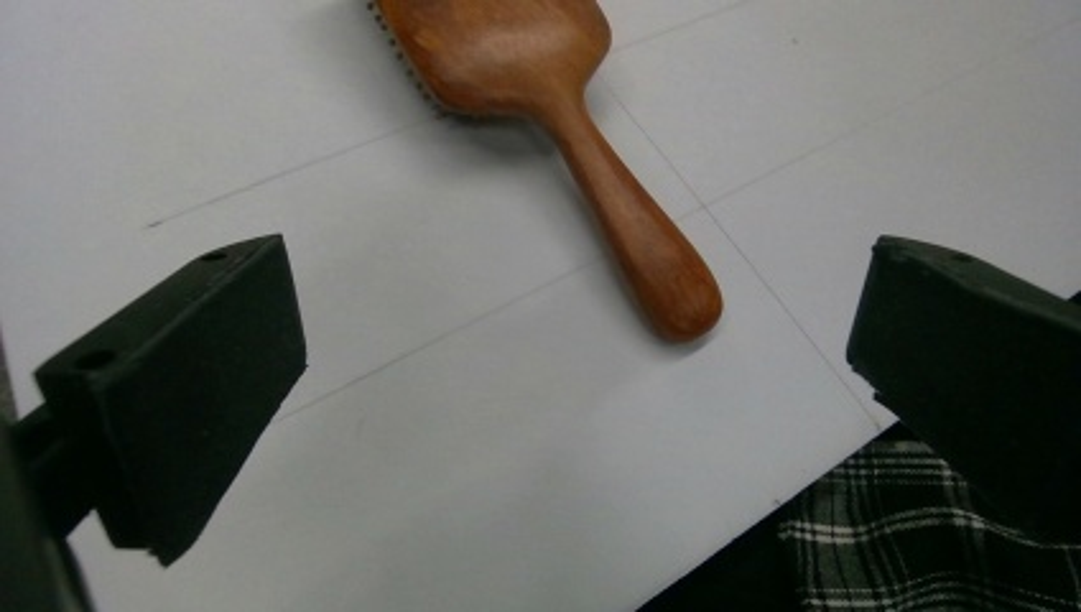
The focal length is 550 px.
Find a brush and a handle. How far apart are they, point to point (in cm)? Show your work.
Brush: at (506, 57), depth: about 20.3 cm
Handle: at (666, 271), depth: about 19.2 cm
Difference across the image: about 9.8 cm
Depth difference = 20.3 - 19.2 = 1.1 cm
Straight-line distance = sqrt(difference across the image^2 + depth difference^2) = sqrt(9.8^2 + 1.1^2) = 9.9 cm
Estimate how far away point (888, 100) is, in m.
0.262
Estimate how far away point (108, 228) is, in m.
0.200
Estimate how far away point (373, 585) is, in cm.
16.0
